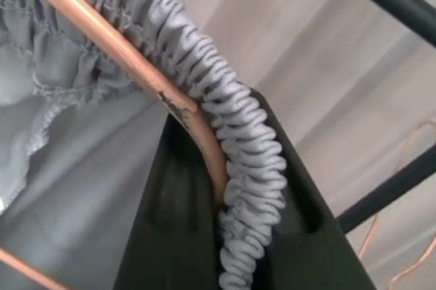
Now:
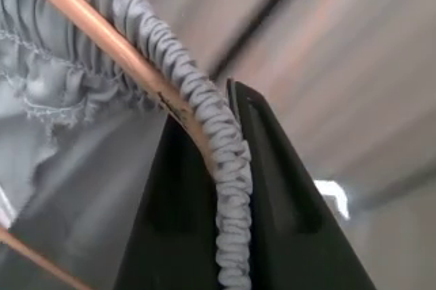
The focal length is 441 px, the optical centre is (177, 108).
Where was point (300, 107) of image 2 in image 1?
[388, 271]
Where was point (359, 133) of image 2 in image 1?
out of view
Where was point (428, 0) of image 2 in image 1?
out of view
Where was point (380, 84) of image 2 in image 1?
out of view
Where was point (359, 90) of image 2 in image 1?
out of view
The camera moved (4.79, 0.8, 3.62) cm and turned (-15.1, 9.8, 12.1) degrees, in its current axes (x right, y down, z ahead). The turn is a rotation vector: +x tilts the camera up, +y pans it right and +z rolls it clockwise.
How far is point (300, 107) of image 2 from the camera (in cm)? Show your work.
Match in image 1: (388, 271)
Lens distortion: small
Without the rotation = (388, 271) rotated by (15.1, -9.8, -12.1) degrees = (309, 108)
Shift in x = 309 - 300 = 9 px, too small to triangulate
Estimated depth ≈ 144.3 cm
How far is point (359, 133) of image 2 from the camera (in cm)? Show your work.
Match in image 1: out of view, so can't triangulate
Estimated depth ≈ 147.2 cm
